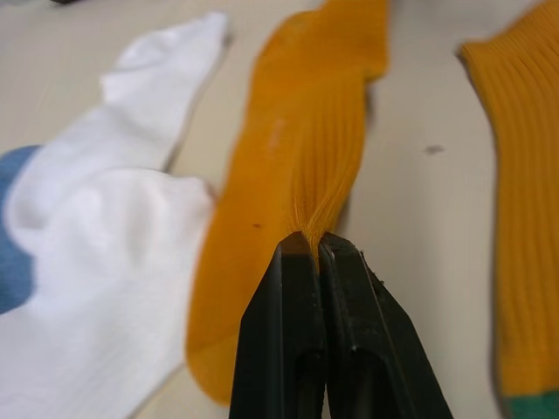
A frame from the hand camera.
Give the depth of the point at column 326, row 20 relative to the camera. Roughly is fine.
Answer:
around 17 cm
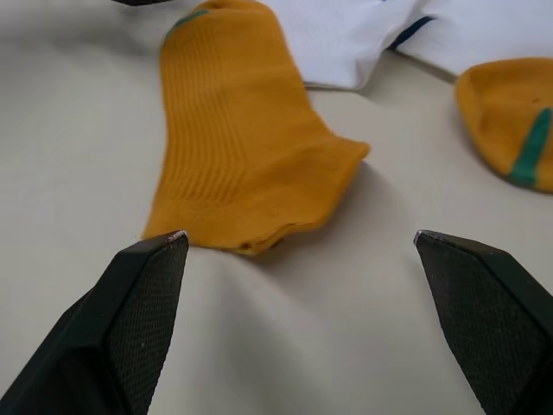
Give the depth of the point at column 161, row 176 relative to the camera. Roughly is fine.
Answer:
around 17 cm
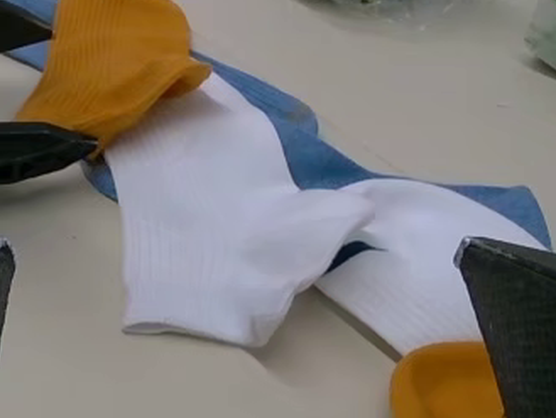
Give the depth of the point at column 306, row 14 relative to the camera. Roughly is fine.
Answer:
around 49 cm
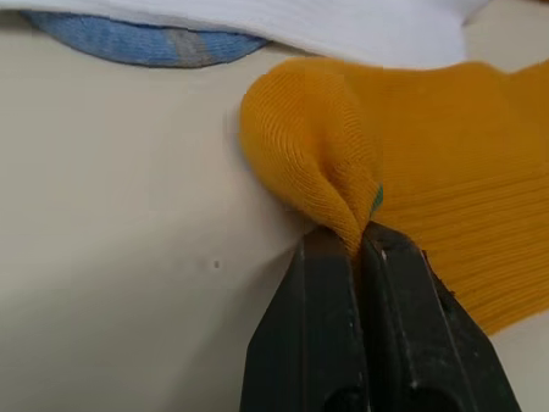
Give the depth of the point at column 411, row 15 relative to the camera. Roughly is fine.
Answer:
around 16 cm
